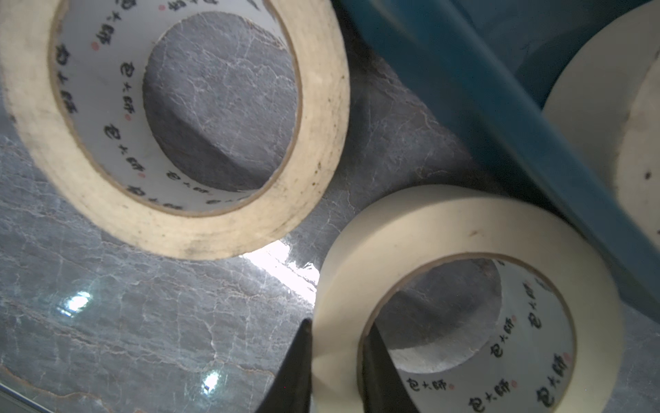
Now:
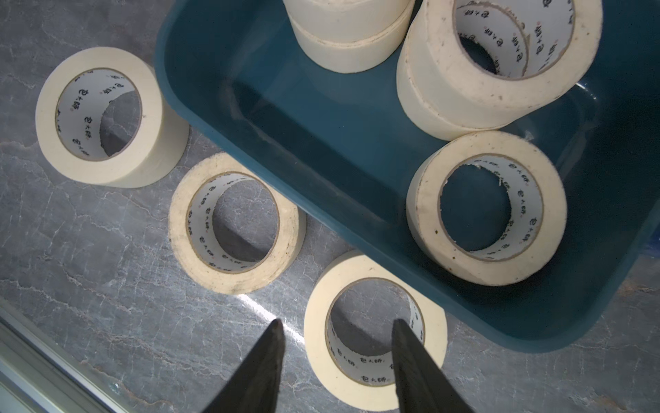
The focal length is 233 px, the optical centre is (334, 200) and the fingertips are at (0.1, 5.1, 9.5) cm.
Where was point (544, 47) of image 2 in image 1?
out of view
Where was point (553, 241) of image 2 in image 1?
out of view
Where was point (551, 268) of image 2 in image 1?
out of view
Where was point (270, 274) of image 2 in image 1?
[274, 227]
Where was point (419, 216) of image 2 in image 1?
[626, 136]
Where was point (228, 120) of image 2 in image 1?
out of view
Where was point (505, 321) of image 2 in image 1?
out of view
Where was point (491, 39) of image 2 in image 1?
out of view
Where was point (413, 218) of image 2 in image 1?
[607, 139]
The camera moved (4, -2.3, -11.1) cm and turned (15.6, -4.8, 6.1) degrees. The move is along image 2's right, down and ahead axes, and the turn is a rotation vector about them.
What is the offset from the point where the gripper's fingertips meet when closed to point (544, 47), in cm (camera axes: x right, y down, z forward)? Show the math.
Match in image 1: out of view, so can't triangulate
Estimated depth: about 17.3 cm
Right of the camera: about 15.7 cm
Down from the camera: about -10.6 cm
From the fingertips = (right, down, depth) - fingertips = (15.7, -10.6, 17.3) - (0.1, 5.1, 9.5) = (15.6, -15.7, 7.8) cm
Between the fingers? no
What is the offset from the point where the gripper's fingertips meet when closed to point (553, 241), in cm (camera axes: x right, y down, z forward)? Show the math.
Match in image 1: out of view, so can't triangulate
Estimated depth: about 18.0 cm
Right of the camera: about 17.0 cm
Down from the camera: about 3.0 cm
From the fingertips = (right, down, depth) - fingertips = (17.0, 3.0, 18.0) - (0.1, 5.1, 9.5) = (16.9, -2.1, 8.5) cm
Between the fingers? no
